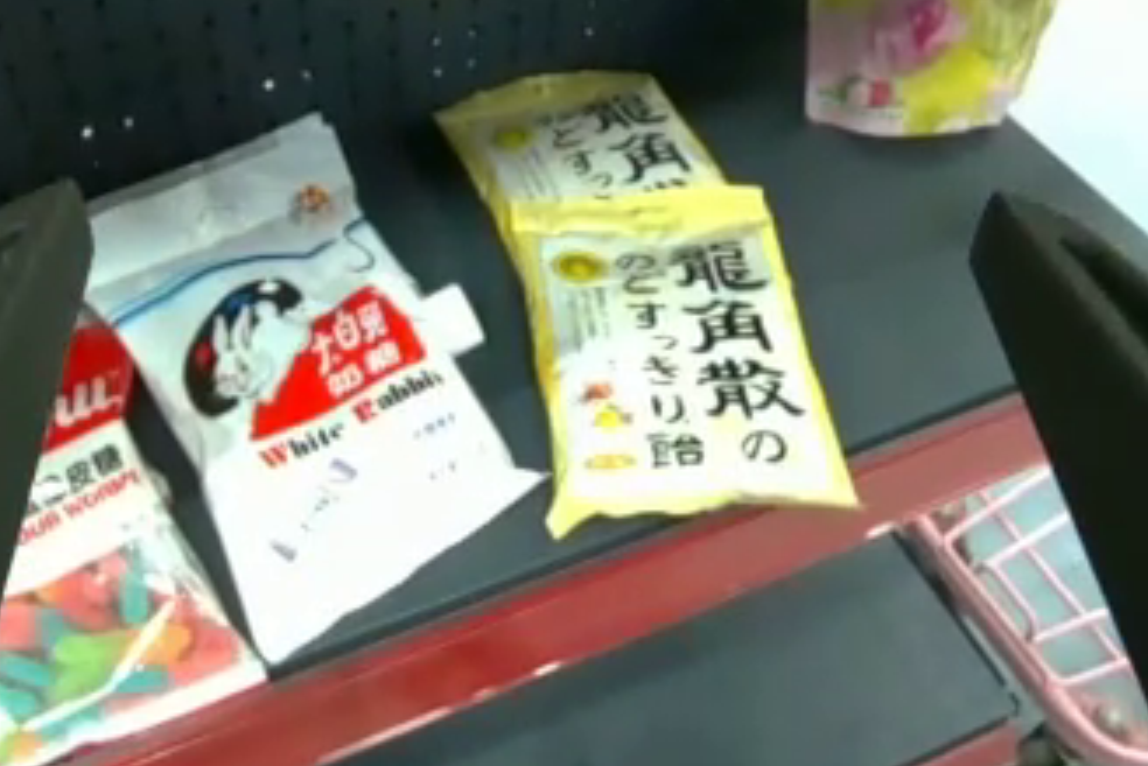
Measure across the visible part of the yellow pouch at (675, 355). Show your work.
Physical size ≈ 12.4 cm
Opposite edges: (541, 373), (804, 339)
Size in the image = sqrt((804 - 541)^2 + (373 - 339)^2) = 265 px
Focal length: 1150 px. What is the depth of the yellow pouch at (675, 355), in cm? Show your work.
Depth = focal length * physical size / size in the image = 1150 * 12.4 / 265 = 53.8 cm
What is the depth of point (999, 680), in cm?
83.7
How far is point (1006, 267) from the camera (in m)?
0.122
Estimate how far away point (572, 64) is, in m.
0.676
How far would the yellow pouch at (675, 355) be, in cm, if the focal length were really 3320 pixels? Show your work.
Depth = focal length * physical size / size in the image = 3320 * 12.4 / 265 = 155.4 cm
